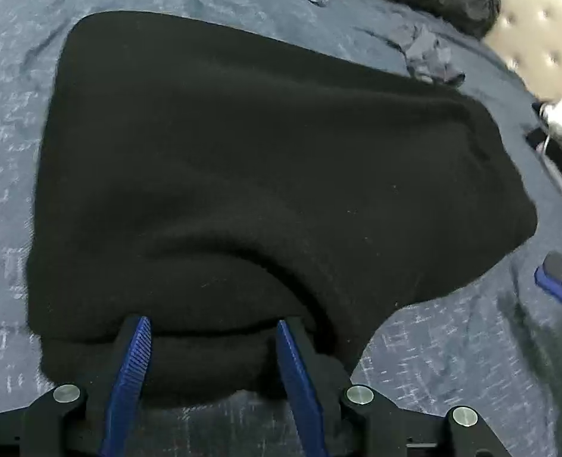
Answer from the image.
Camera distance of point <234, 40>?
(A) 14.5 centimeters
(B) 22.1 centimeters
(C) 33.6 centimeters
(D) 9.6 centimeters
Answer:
(B) 22.1 centimeters
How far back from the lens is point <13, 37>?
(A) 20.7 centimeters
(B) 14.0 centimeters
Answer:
(A) 20.7 centimeters
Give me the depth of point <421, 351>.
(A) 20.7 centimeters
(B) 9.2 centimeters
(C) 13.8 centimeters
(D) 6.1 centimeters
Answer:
(A) 20.7 centimeters
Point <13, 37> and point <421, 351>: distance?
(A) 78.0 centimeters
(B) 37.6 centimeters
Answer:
(B) 37.6 centimeters
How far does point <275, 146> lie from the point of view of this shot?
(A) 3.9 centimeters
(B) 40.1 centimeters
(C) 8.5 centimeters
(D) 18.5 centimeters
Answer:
(D) 18.5 centimeters
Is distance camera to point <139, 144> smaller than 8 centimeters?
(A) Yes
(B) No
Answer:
(B) No
